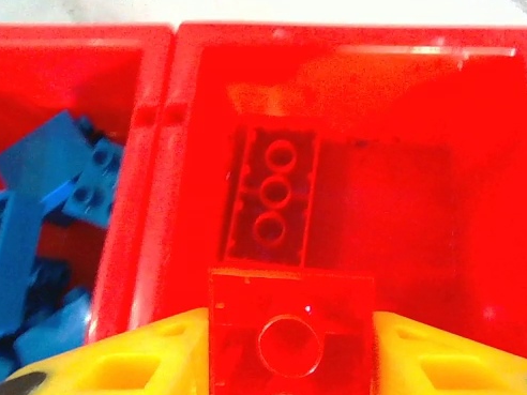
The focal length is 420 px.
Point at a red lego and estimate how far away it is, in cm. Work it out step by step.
Location: (291, 332)
Edges: (210, 345), (372, 345)
Span in the image = 372 - 210 = 162 px
Physical span ~ 3.1 cm
Distance from the camera = focal length * physical span / span in the image = 420 * 3.1 / 162 = 8.0 cm
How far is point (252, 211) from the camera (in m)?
0.176
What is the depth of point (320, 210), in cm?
19.4
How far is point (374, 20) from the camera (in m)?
0.226
